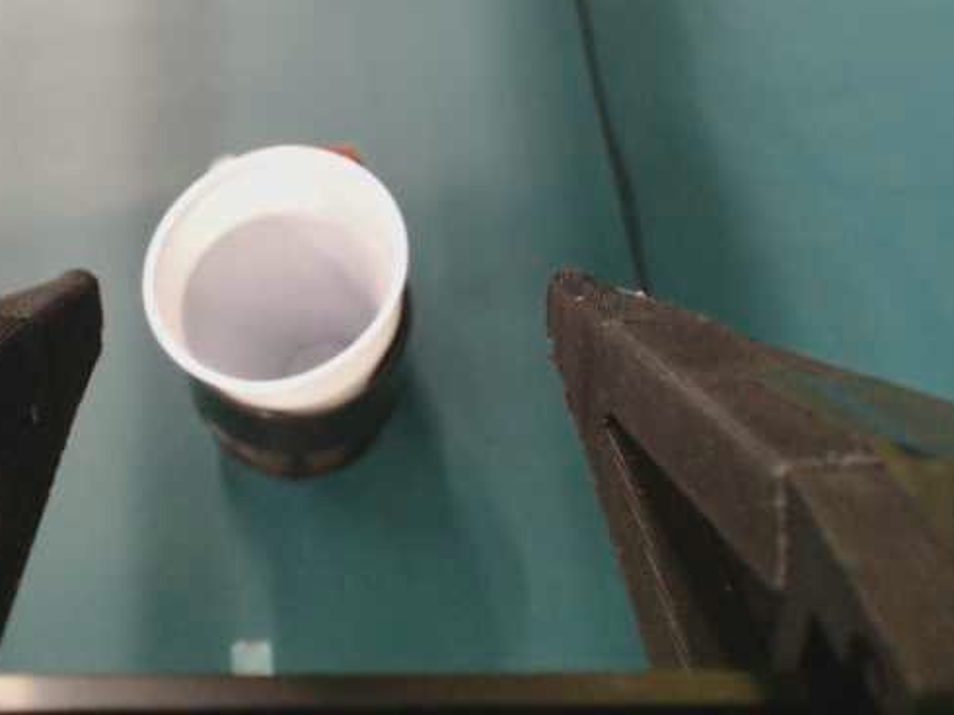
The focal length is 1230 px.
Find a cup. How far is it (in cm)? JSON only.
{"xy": [277, 262], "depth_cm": 39.9}
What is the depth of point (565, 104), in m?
0.490
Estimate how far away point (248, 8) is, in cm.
50.8
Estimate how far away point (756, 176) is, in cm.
47.7
